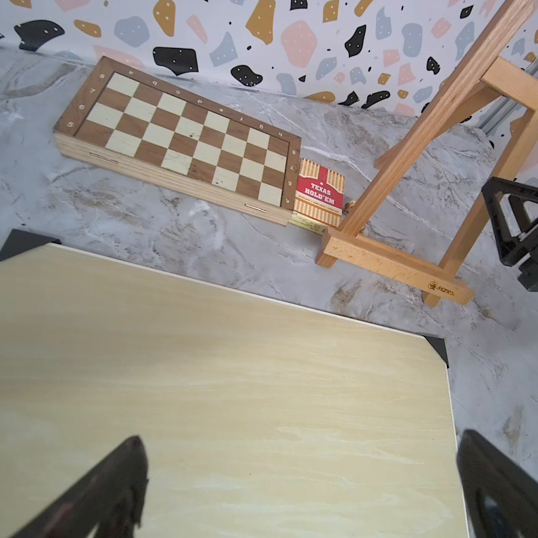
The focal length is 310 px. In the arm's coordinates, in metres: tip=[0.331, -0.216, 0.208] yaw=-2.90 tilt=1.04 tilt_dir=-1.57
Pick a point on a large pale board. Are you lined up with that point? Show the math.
Large pale board: at (299, 437)
Where the gripper would land if lowered vertically: (214, 460)
Gap right in the image ≈ 0.072 m
Gap up in the image ≈ 0.017 m
Image right, in the arm's axes = (cos(yaw), sin(yaw)) = (cos(-2.90), sin(-2.90)) = (-0.971, -0.239)
Image up, in the arm's axes = (-sin(yaw), cos(yaw)) = (0.239, -0.971)
Move = gap right * image right + gap up * image up = 0.072 * (-0.971, -0.239) + 0.017 * (0.239, -0.971) = (-0.066, -0.034) m
Goal = tip + move = (0.331, -0.216) + (-0.066, -0.034) = (0.265, -0.250) m
Length of the move = sqrt((-0.066)^2 + (-0.034)^2) = 0.074 m
Lined up (within 0.02 m)? 0.074 >= 0.02, so no
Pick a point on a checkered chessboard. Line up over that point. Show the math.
Checkered chessboard: at (142, 123)
Where the gripper would land if lowered vertically: (214, 460)
Gap right in the image ≈ -0.119 m
Gap up in the image ≈ 0.286 m
Image right, in the arm's axes = (cos(yaw), sin(yaw)) = (cos(-2.90), sin(-2.90)) = (-0.971, -0.239)
Image up, in the arm's axes = (-sin(yaw), cos(yaw)) = (0.239, -0.971)
Move = gap right * image right + gap up * image up = -0.119 * (-0.971, -0.239) + 0.286 * (0.239, -0.971) = (0.184, -0.249) m
Goal = tip + move = (0.331, -0.216) + (0.184, -0.249) = (0.515, -0.465) m
Length of the move = sqrt(0.184^2 + (-0.249)^2) = 0.310 m
Lined up before the move (within 0.02 m)? 0.310 >= 0.02, so no
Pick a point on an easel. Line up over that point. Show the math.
Easel: at (486, 77)
Where the gripper would land if lowered vertically: (214, 460)
Gap right in the image ≈ 0.156 m
Gap up in the image ≈ 0.259 m
Image right, in the arm's axes = (cos(yaw), sin(yaw)) = (cos(-2.90), sin(-2.90)) = (-0.971, -0.239)
Image up, in the arm's axes = (-sin(yaw), cos(yaw)) = (0.239, -0.971)
Move = gap right * image right + gap up * image up = 0.156 * (-0.971, -0.239) + 0.259 * (0.239, -0.971) = (-0.090, -0.289) m
Goal = tip + move = (0.331, -0.216) + (-0.090, -0.289) = (0.241, -0.505) m
Length of the move = sqrt((-0.090)^2 + (-0.289)^2) = 0.303 m
Lined up before the move (within 0.02 m)? 0.303 >= 0.02, so no
